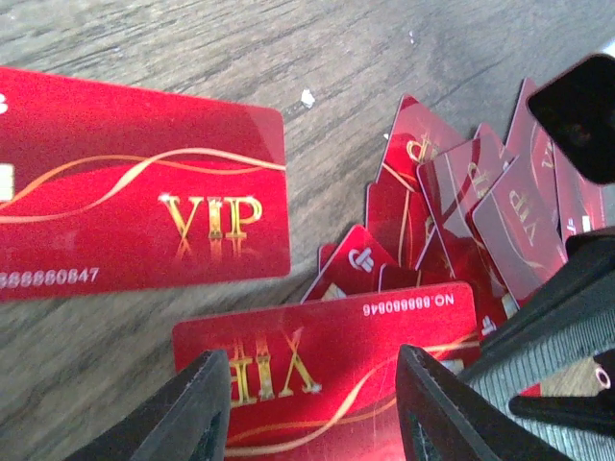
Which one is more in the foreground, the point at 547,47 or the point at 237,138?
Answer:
The point at 237,138 is closer to the camera.
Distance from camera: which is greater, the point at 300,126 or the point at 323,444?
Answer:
The point at 300,126 is farther.
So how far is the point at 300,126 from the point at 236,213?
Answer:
Somewhere around 38 mm.
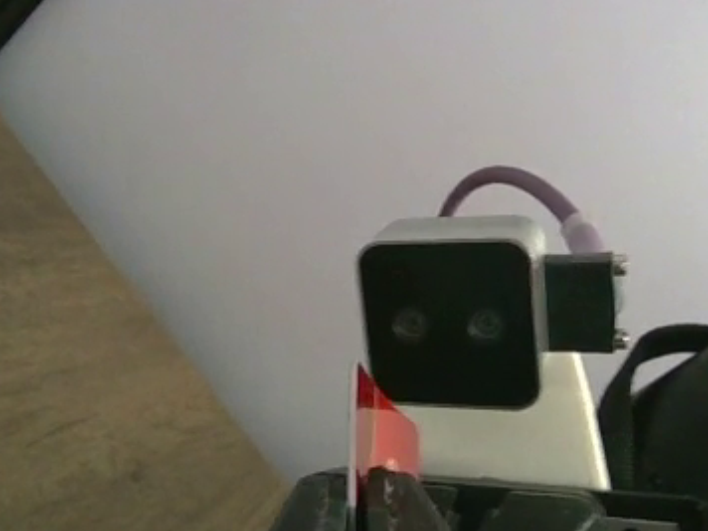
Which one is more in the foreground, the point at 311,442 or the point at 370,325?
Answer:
The point at 370,325 is closer to the camera.
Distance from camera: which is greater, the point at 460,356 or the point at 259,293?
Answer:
The point at 259,293 is farther.
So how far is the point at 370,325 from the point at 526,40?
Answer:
Somewhere around 581 mm.
